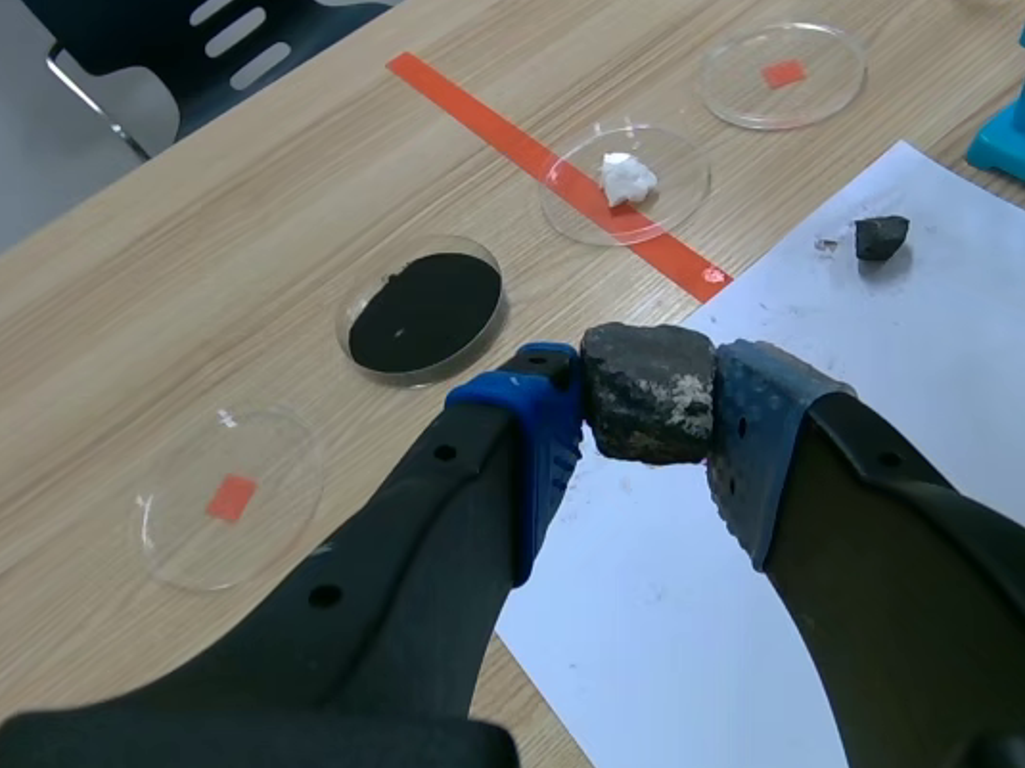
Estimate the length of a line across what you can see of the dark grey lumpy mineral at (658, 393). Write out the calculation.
Real span ≈ 2.4 cm
Endpoints: (583, 393), (713, 393)
Apparent span = 713 - 583 = 130 px
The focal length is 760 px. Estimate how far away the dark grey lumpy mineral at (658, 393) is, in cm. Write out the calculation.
Distance from the camera = focal length × real span / apparent span = 760 × 2.4 / 130 = 14.0 cm
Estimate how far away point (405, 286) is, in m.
0.39
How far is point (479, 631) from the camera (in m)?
0.11
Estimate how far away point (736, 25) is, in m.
0.46
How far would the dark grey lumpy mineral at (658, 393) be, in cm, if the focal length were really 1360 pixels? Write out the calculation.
Distance from the camera = focal length × real span / apparent span = 1360 × 2.4 / 130 = 25.1 cm
